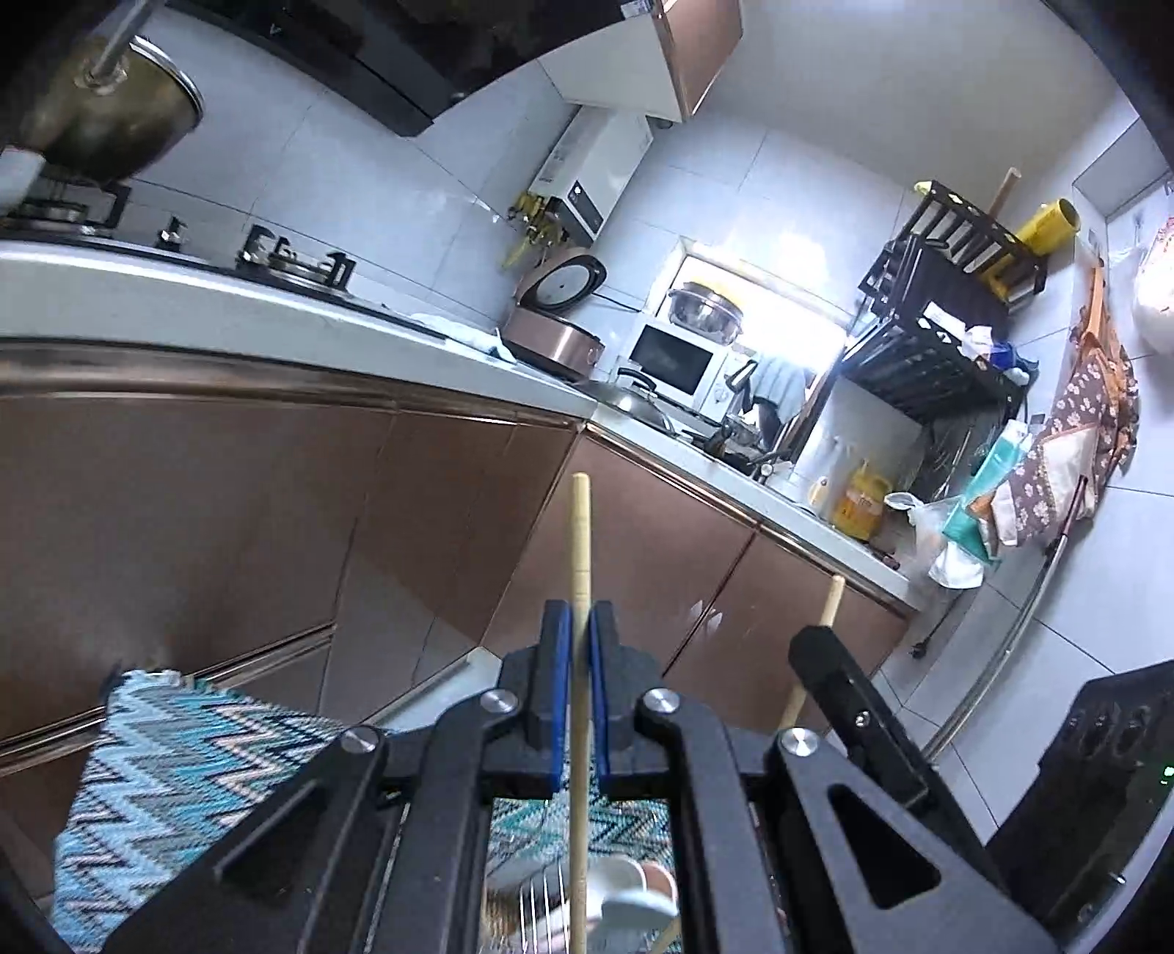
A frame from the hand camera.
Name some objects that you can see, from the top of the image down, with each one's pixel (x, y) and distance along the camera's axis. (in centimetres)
1. white water heater: [583, 177]; 113.3 cm
2. rice cooker: [537, 330]; 131.2 cm
3. white microwave oven: [688, 370]; 141.5 cm
4. yellow plastic bottle: [858, 513]; 122.0 cm

